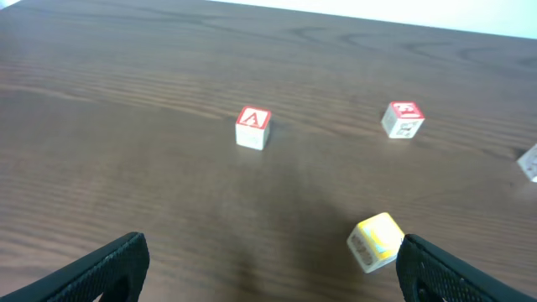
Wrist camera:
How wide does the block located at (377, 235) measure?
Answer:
4.0 centimetres
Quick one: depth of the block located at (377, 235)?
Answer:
20.2 centimetres
